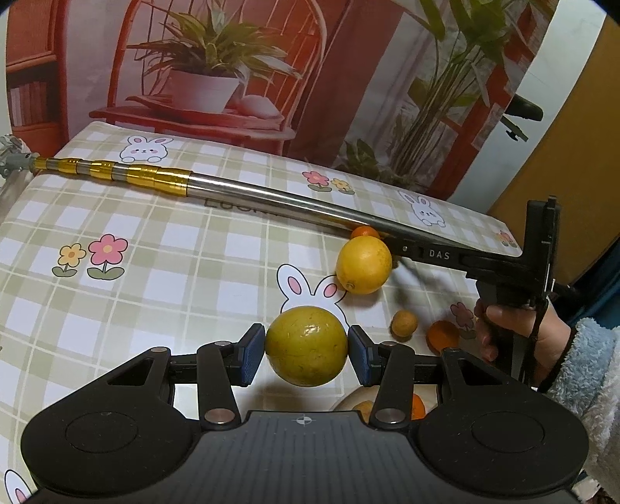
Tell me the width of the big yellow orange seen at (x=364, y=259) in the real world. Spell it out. five centimetres
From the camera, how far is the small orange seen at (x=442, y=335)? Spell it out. twenty-seven centimetres
